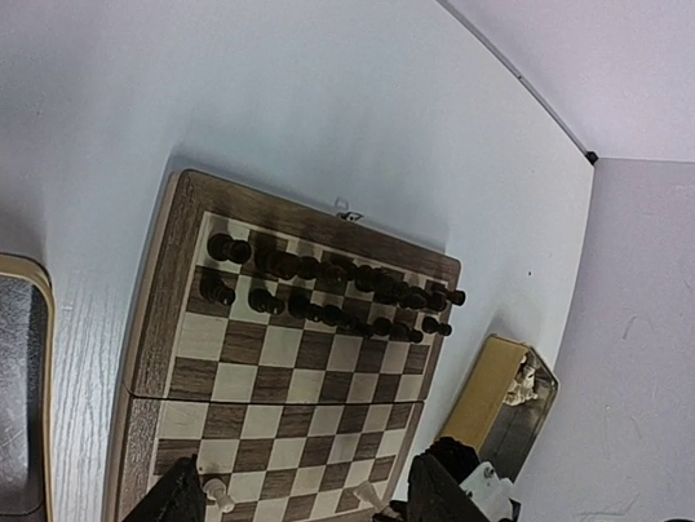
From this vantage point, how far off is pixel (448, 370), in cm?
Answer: 48.9 centimeters
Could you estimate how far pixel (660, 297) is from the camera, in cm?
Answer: 62.7 centimeters
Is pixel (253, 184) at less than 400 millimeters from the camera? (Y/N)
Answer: Y
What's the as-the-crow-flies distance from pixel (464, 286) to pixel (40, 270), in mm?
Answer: 412 millimeters
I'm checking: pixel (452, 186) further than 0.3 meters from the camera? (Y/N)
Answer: Y
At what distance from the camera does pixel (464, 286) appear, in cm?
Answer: 48.3 centimeters
